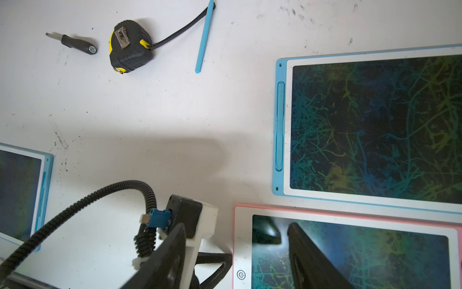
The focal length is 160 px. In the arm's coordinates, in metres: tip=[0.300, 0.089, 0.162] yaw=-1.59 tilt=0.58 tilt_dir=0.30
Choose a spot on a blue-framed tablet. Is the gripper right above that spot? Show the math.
Blue-framed tablet: at (375, 124)
Spot straight below the gripper: (253, 188)
Gap right in the picture: about 0.159 m
Gap up in the picture: about 0.084 m
Picture right, in the arm's axes = (cos(yaw), sin(yaw)) = (cos(-1.59), sin(-1.59)) = (-0.019, -1.000)
Picture up, in the arm's axes = (-sin(yaw), cos(yaw)) = (1.000, -0.019)
Move = gap right * picture right + gap up * picture up = 0.159 * (-0.019, -1.000) + 0.084 * (1.000, -0.019) = (0.081, -0.161) m
New position = tip + move = (0.300, 0.089) + (0.081, -0.161) = (0.381, -0.072) m
Distance to move = sqrt(0.081^2 + (-0.161)^2) = 0.180 m
Lined up (within 0.02 m)? 0.180 >= 0.02, so no
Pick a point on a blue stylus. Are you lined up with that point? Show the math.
Blue stylus: at (204, 37)
Spot straight below the gripper: (253, 188)
Gap right in the picture: about -0.080 m
Gap up in the picture: about 0.231 m
Picture right, in the arm's axes = (cos(yaw), sin(yaw)) = (cos(-1.59), sin(-1.59)) = (-0.019, -1.000)
Picture up, in the arm's axes = (-sin(yaw), cos(yaw)) = (1.000, -0.019)
Move = gap right * picture right + gap up * picture up = -0.080 * (-0.019, -1.000) + 0.231 * (1.000, -0.019) = (0.233, 0.076) m
New position = tip + move = (0.300, 0.089) + (0.233, 0.076) = (0.533, 0.165) m
Distance to move = sqrt(0.233^2 + 0.076^2) = 0.245 m
Lined up (within 0.02 m)? 0.245 >= 0.02, so no
